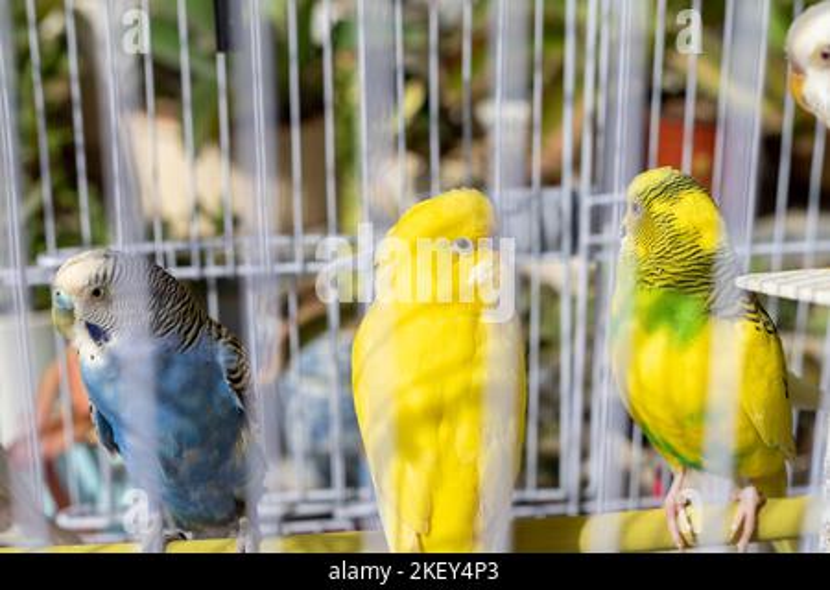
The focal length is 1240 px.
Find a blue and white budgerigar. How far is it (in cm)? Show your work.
Position in the image: (163, 389)
Endpoints: (93, 253), (244, 548)
Span in the image = √((244 − 93)² + (548 − 253)²) = 331 px
Actual span ≈ 9.5 cm
Depth = focal length × actual span / span in the image = 1240 × 9.5 / 331 = 35.6 cm
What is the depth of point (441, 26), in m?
0.392
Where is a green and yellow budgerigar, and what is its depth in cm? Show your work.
Position in the image: (696, 349)
Endpoints: (648, 172), (744, 548)
Span in the image = √((744 − 648)² + (548 − 172)²) = 388 px
Actual span ≈ 11.3 cm
Depth = focal length × actual span / span in the image = 1240 × 11.3 / 388 = 36.1 cm
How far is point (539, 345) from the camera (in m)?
0.419
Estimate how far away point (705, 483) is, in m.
0.379
